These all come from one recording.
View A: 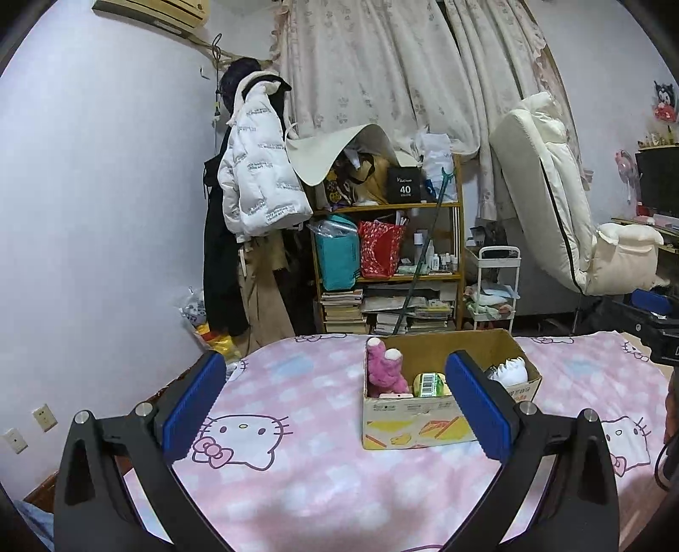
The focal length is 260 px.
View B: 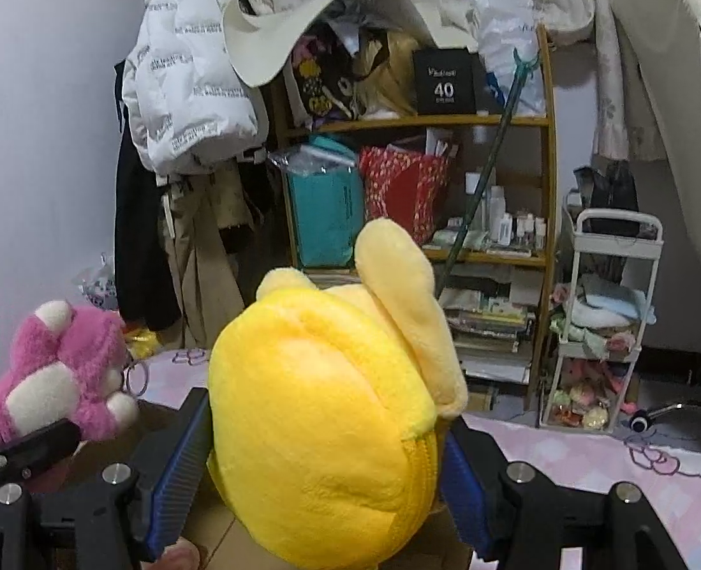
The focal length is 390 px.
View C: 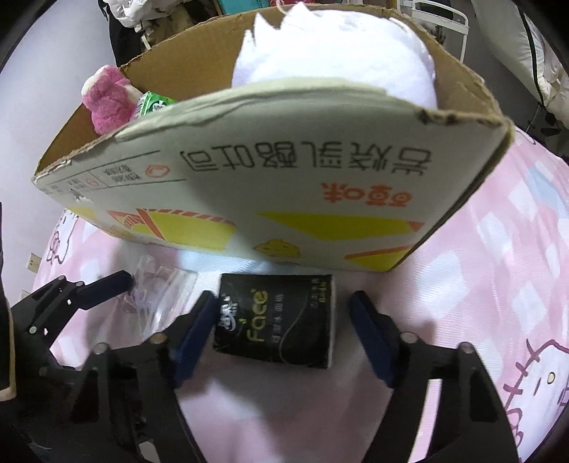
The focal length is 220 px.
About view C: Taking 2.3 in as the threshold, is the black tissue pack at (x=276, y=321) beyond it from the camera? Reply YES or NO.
YES.
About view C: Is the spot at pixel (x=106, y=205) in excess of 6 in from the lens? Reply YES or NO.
NO.
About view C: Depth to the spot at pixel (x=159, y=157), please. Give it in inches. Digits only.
1.9
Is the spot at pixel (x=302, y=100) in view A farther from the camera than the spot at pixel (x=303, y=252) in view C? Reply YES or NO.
YES.
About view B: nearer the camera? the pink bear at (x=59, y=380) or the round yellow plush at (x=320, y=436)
round yellow plush
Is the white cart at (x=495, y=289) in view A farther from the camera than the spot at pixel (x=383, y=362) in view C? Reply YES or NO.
YES.
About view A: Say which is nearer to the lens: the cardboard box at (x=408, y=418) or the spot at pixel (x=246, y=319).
cardboard box at (x=408, y=418)
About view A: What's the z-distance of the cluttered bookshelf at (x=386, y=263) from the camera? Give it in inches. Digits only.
45.8
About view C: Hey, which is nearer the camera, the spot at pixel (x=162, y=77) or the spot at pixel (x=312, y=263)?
spot at pixel (x=312, y=263)
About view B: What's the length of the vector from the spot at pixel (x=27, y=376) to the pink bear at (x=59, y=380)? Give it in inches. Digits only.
0.6
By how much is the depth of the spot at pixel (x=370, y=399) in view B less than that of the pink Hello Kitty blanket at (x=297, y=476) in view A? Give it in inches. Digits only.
7.5
